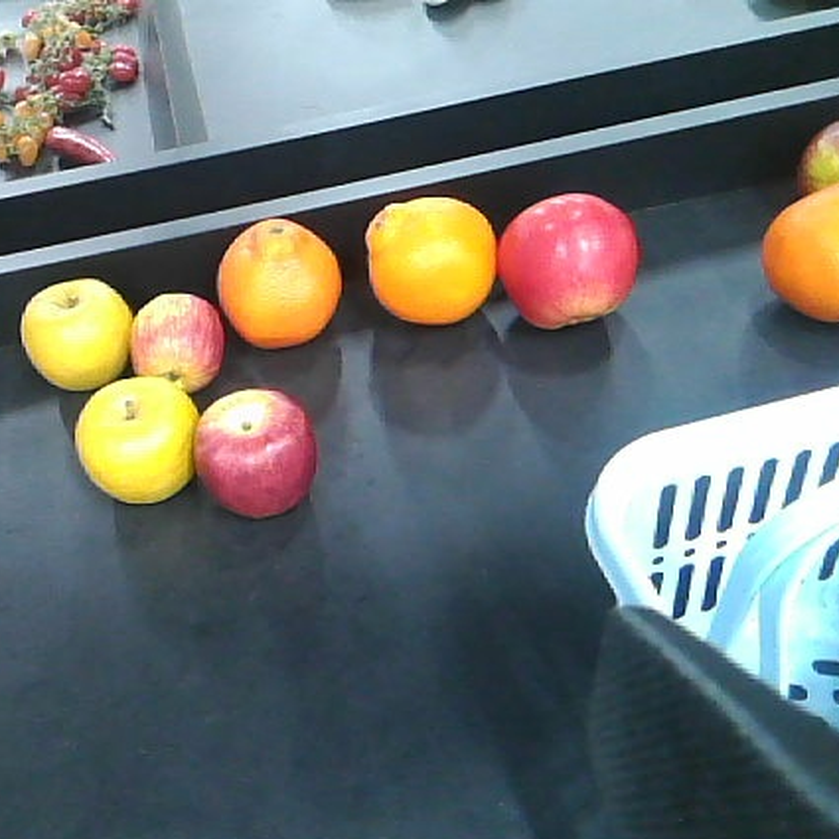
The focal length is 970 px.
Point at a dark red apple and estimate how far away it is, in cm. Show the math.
Location: (567, 255)
Edges: (498, 275), (638, 242)
Apparent span = √((638 − 498)² + (275 − 242)²) = 144 px
Physical span ≈ 9.4 cm
Depth = focal length × physical span ÷ apparent span = 970 × 9.4 ÷ 144 = 63.3 cm
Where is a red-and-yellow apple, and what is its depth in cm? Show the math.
Location: (178, 326)
Edges: (132, 324), (222, 354)
Apparent span = √((222 − 132)² + (354 − 324)²) = 95 px
Physical span ≈ 6.6 cm
Depth = focal length × physical span ÷ apparent span = 970 × 6.6 ÷ 95 = 67.4 cm
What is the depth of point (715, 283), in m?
0.725
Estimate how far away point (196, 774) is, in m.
0.510
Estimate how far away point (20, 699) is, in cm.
55.4
